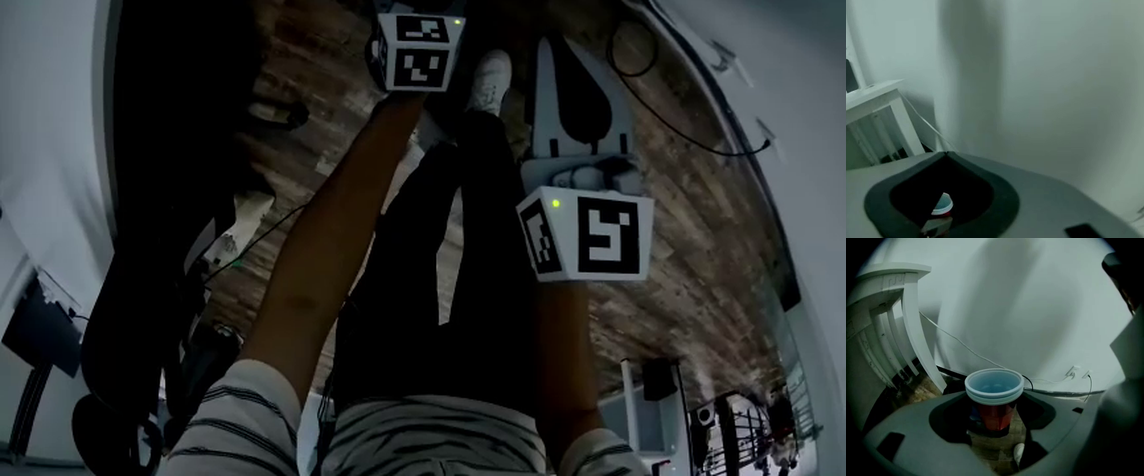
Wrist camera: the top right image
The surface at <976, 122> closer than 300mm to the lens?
no
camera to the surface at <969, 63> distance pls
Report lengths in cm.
34.6
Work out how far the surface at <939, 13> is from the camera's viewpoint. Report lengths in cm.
28.0
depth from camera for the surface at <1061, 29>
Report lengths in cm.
20.6
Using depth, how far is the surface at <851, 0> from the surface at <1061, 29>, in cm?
143.2
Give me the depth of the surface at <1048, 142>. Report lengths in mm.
368
